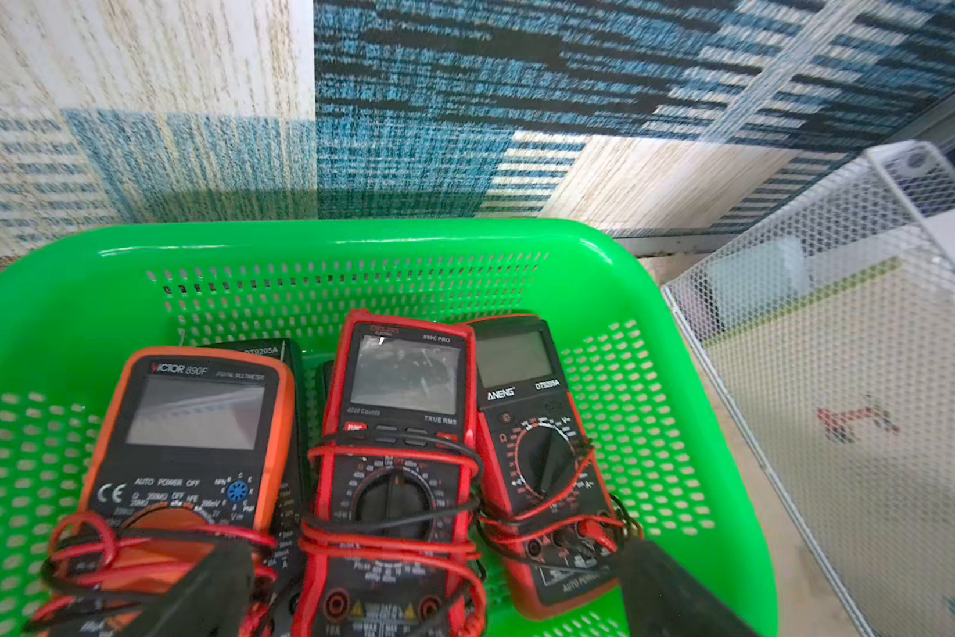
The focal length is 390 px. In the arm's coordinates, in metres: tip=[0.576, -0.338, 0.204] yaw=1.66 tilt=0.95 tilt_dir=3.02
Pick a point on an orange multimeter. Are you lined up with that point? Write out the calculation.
Orange multimeter: pixel (198, 422)
Spot straight below the gripper: (392, 552)
Error right in the image ~ -0.087 m
Error up in the image ~ 0.049 m
Image right, in the arm's axes = (cos(yaw), sin(yaw)) = (cos(1.66), sin(1.66)) = (-0.089, 0.996)
Image up, in the arm's axes = (-sin(yaw), cos(yaw)) = (-0.996, -0.089)
Move = error right * image right + error up * image up = -0.087 * (-0.089, 0.996) + 0.049 * (-0.996, -0.089) = (-0.041, -0.091) m
Goal = tip + move = (0.576, -0.338) + (-0.041, -0.091) = (0.535, -0.429) m
Length of the move = sqrt((-0.041)**2 + (-0.091)**2) = 0.100 m
Lined up (within 0.02 m)? 0.100 >= 0.02, so no
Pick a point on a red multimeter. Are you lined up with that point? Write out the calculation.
Red multimeter: pixel (388, 628)
Spot straight below the gripper: (392, 552)
Error right in the image ~ 0.002 m
Error up in the image ~ -0.025 m
Image right, in the arm's axes = (cos(yaw), sin(yaw)) = (cos(1.66), sin(1.66)) = (-0.089, 0.996)
Image up, in the arm's axes = (-sin(yaw), cos(yaw)) = (-0.996, -0.089)
Move = error right * image right + error up * image up = 0.002 * (-0.089, 0.996) + (-0.025) * (-0.996, -0.089) = (0.025, 0.004) m
Goal = tip + move = (0.576, -0.338) + (0.025, 0.004) = (0.601, -0.334) m
Length of the move = sqrt(0.025**2 + 0.004**2) = 0.025 m
Lined up (within 0.02 m)? 0.025 >= 0.02, so no
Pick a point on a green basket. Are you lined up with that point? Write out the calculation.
Green basket: pixel (114, 292)
Spot straight below the gripper: (392, 552)
Error right in the image ~ -0.139 m
Error up in the image ~ 0.108 m
Image right, in the arm's axes = (cos(yaw), sin(yaw)) = (cos(1.66), sin(1.66)) = (-0.089, 0.996)
Image up, in the arm's axes = (-sin(yaw), cos(yaw)) = (-0.996, -0.089)
Move = error right * image right + error up * image up = -0.139 * (-0.089, 0.996) + 0.108 * (-0.996, -0.089) = (-0.095, -0.148) m
Goal = tip + move = (0.576, -0.338) + (-0.095, -0.148) = (0.481, -0.486) m
Length of the move = sqrt((-0.095)**2 + (-0.148)**2) = 0.176 m
Lined up (within 0.02 m)? 0.176 >= 0.02, so no
